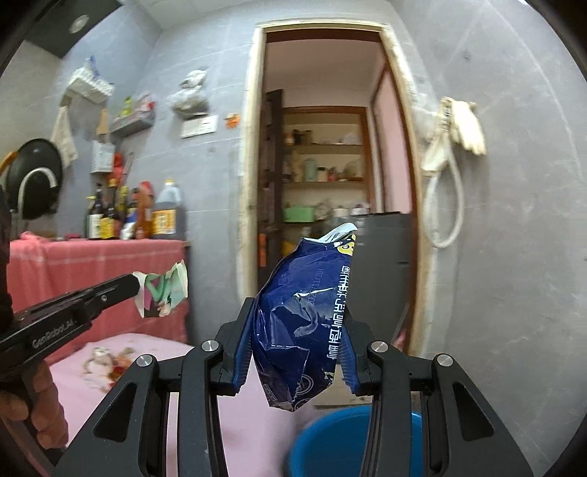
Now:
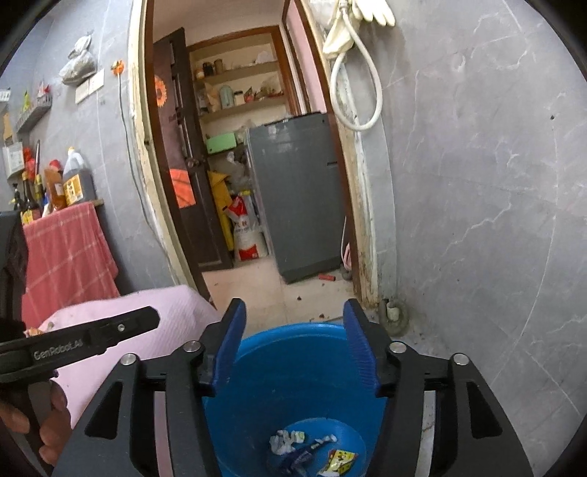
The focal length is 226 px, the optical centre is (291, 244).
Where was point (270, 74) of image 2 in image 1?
[353, 157]
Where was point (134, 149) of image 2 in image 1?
[236, 209]
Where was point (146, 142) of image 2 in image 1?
[249, 206]
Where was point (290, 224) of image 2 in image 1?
[353, 311]
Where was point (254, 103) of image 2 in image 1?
[335, 183]
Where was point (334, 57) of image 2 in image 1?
[431, 174]
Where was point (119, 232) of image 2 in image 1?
[200, 278]
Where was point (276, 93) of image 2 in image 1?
[356, 178]
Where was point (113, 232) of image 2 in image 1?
[193, 275]
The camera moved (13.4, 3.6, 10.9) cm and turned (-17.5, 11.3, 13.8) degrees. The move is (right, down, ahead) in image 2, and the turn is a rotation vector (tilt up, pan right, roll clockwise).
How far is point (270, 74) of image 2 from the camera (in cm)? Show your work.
Match in image 1: (353, 157)
Lens distortion: too large to triangulate
Depth by eye ≈ 163.8 cm
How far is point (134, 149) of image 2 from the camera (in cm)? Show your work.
Match in image 1: (236, 209)
Lens distortion: too large to triangulate
Depth by eye ≈ 59.3 cm
